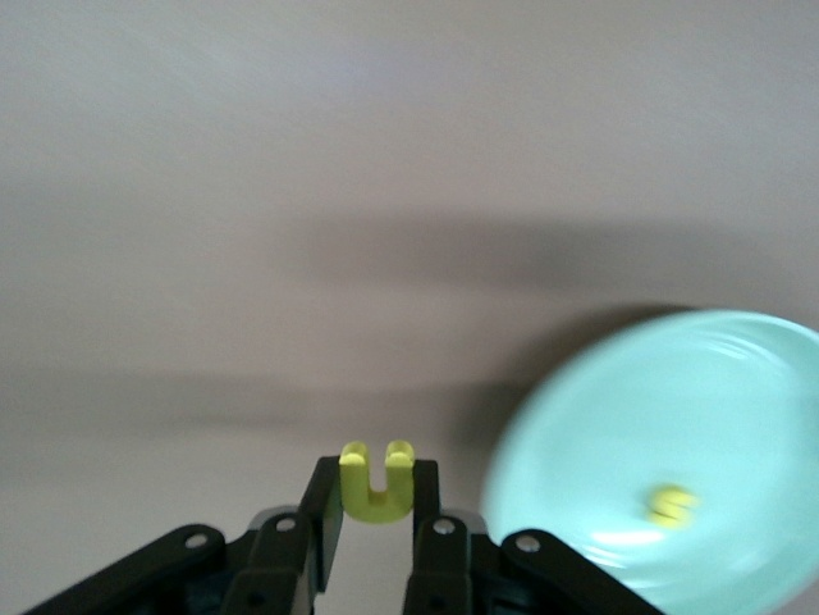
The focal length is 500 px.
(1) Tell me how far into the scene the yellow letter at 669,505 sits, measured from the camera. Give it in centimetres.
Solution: 26.6 cm.
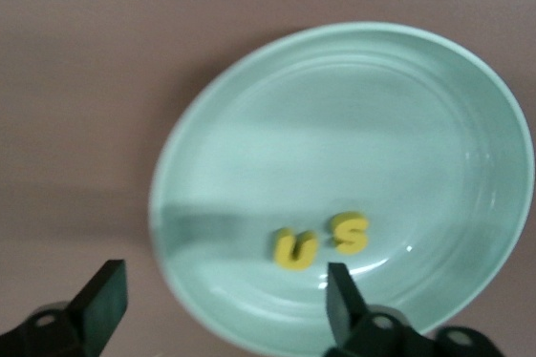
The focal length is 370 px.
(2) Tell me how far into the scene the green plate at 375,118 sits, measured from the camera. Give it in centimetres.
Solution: 19.6 cm.
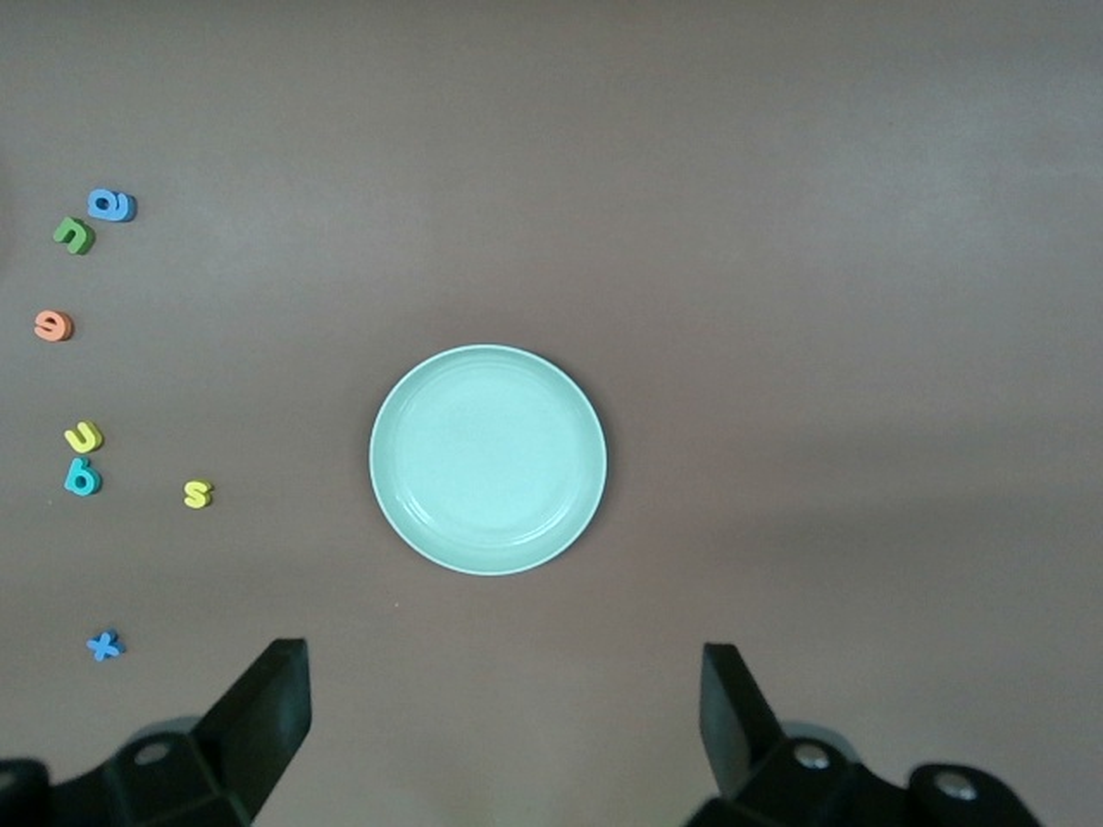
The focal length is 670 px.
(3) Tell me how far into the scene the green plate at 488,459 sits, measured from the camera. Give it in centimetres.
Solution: 57.8 cm.
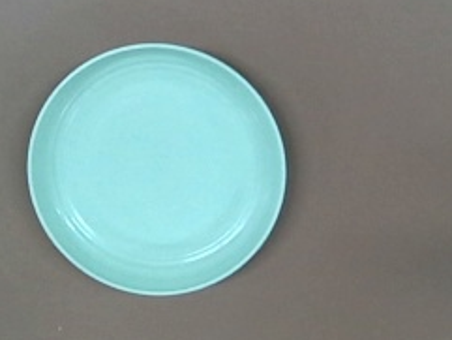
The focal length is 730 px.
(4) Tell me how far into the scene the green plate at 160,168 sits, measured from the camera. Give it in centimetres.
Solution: 57.7 cm.
